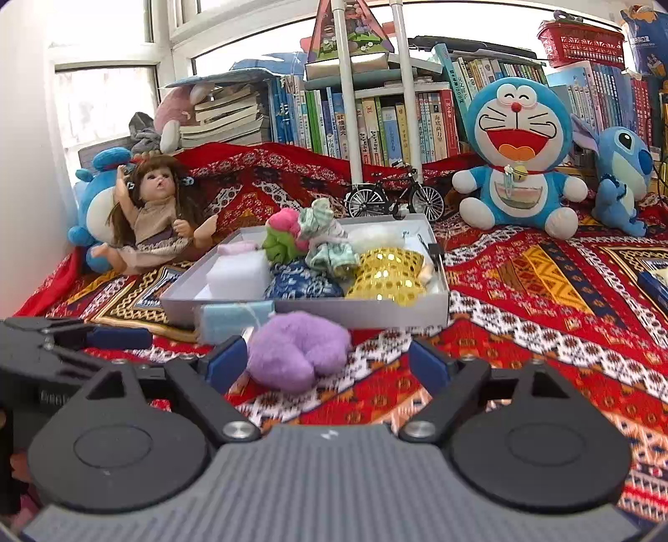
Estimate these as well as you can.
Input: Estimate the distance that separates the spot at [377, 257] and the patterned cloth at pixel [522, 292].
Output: 16.0 centimeters
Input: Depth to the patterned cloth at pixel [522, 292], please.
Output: 27.8 centimeters
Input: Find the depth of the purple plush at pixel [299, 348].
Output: 22.4 centimeters
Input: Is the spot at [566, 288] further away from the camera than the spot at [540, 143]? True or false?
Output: false
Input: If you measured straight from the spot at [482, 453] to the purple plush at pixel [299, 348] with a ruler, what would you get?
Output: 18.8 centimeters
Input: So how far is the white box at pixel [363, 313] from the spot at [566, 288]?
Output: 22.6 centimeters
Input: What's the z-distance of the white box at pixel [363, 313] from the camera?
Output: 26.1 centimeters
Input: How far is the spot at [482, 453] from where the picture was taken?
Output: 4.5 centimeters
